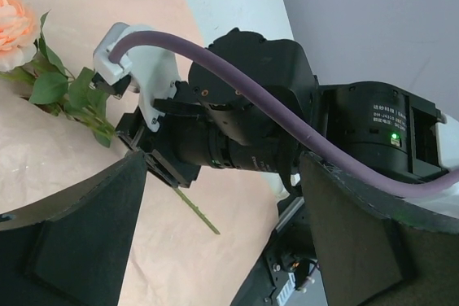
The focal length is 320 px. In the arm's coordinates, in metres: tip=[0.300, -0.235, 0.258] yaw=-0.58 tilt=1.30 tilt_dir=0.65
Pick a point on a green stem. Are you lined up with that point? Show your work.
Green stem: at (190, 203)
Going straight down, the gripper lands at: (28, 182)
Gap right in the image ≈ 0.206 m
Gap up in the image ≈ -0.018 m
Image right, in the arm's axes = (cos(yaw), sin(yaw)) = (cos(-0.58), sin(-0.58)) = (0.836, -0.548)
Image up, in the arm's axes = (-sin(yaw), cos(yaw)) = (0.548, 0.836)
Move = gap right * image right + gap up * image up = 0.206 * (0.836, -0.548) + (-0.018) * (0.548, 0.836) = (0.162, -0.128) m
Goal = tip + move = (0.300, -0.235) + (0.162, -0.128) = (0.462, -0.363) m
Length of the move = sqrt(0.162^2 + (-0.128)^2) = 0.206 m
Lined up (within 0.02 m)? 0.206 >= 0.02, so no
